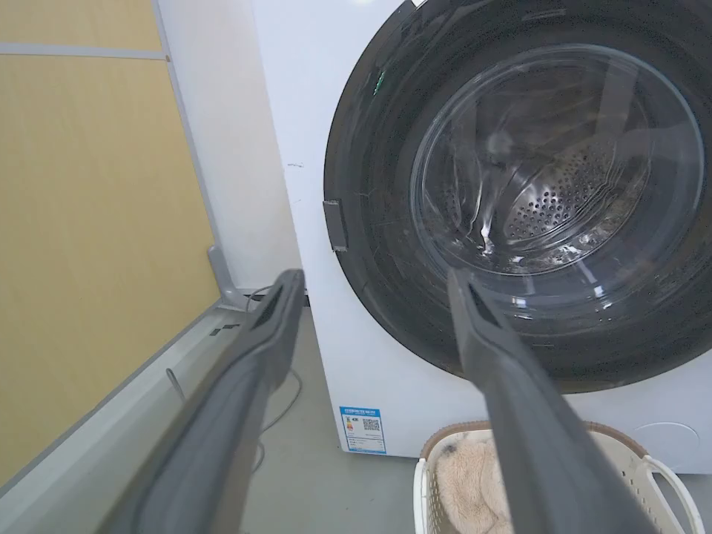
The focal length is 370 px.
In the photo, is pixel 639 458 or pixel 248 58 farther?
pixel 248 58

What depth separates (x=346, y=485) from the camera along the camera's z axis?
2.108 feet

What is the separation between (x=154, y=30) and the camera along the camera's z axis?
0.930 m

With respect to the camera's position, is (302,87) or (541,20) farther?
(302,87)

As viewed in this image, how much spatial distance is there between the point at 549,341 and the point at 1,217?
90.8cm

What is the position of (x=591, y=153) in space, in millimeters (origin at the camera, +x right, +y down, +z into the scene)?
(268, -129, 388)

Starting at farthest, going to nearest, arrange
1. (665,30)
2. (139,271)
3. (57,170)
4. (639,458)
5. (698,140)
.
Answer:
1. (139,271)
2. (57,170)
3. (639,458)
4. (698,140)
5. (665,30)

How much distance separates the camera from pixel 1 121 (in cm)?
64.1

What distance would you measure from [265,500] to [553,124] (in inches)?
28.70

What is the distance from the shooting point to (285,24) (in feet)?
1.238

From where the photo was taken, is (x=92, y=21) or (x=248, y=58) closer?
(x=92, y=21)

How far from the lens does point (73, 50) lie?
0.750m

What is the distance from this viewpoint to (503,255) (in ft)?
1.540

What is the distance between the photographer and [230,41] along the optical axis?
939 millimetres

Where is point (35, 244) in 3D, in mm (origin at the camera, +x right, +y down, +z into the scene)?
(-603, -43, 706)

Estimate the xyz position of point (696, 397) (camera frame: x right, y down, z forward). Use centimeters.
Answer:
(45.8, 17.7, 44.4)

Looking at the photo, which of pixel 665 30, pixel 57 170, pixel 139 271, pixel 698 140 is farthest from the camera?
pixel 139 271

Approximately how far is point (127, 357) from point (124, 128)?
1.776ft

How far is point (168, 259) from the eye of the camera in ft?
3.305

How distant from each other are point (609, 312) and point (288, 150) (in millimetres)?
435

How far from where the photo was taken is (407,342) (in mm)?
475

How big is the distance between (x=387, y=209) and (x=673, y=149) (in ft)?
1.033

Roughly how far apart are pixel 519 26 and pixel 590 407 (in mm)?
491
